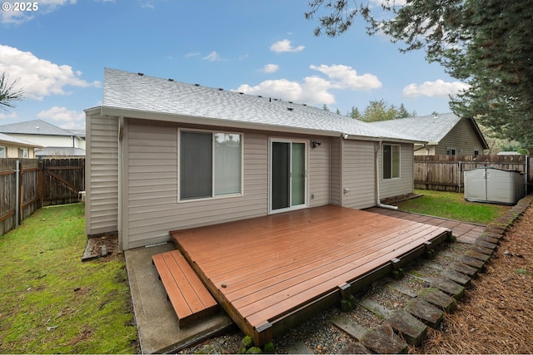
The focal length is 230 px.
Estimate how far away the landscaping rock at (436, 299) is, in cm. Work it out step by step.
Opposite edges: (421, 289), (455, 307)
Physical size ~ 39.2 cm
Size in pixels = sqrt((455 - 421)**2 + (307 - 289)**2) = 38 px
Distance from the camera = focal length * physical size / size in pixels = 230 * 39.2 / 38 = 237.3 cm
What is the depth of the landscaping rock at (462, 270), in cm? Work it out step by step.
Opposite edges: (452, 264), (477, 274)
Physical size ~ 34.7 cm
Size in pixels = sqrt((477 - 452)**2 + (274 - 264)**2) = 27 px
Distance from the camera = focal length * physical size / size in pixels = 230 * 34.7 / 27 = 295.6 cm
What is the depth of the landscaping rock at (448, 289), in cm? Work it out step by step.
Opposite edges: (434, 279), (463, 294)
Physical size ~ 37.3 cm
Size in pixels = sqrt((463 - 434)**2 + (294 - 279)**2) = 33 px
Distance from the camera = focal length * physical size / size in pixels = 230 * 37.3 / 33 = 260.0 cm
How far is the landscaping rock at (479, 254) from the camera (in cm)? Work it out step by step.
Opposite edges: (466, 251), (488, 259)
Physical size ~ 34.9 cm
Size in pixels = sqrt((488 - 466)**2 + (259 - 251)**2) = 23 px
Distance from the camera = focal length * physical size / size in pixels = 230 * 34.9 / 23 = 349.0 cm
